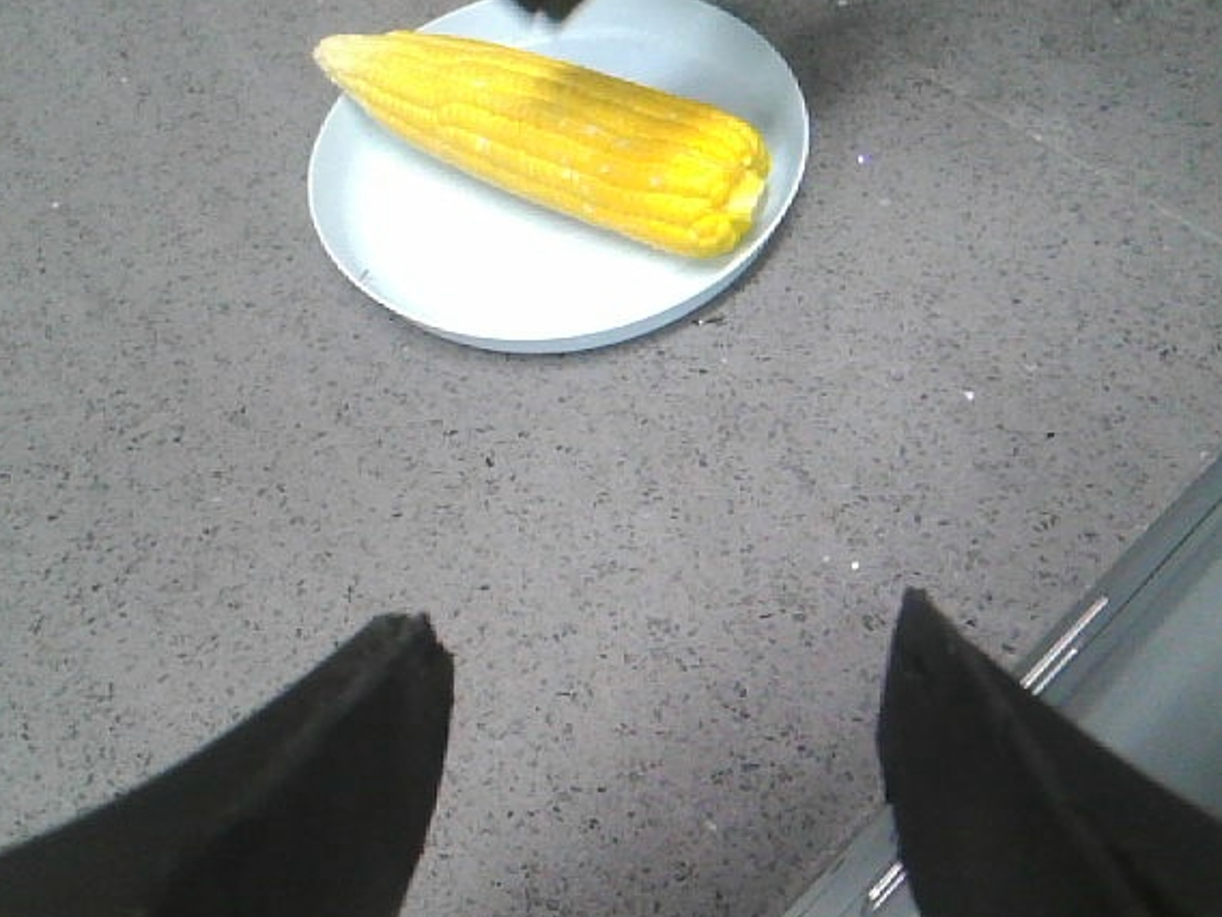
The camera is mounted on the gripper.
[request] How wide is the corn located at 657,166, for grasping purposes in meters? Answer in JSON.
[reply] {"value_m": 0.047}
[request] What's the 3D distance the corn located at 657,166 to the plate located at 495,272 in meters? Answer in JSON.
[reply] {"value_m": 0.073}
[request] From the camera, how far is the corn located at 657,166 in meters? Answer in JSON.
[reply] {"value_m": 0.345}
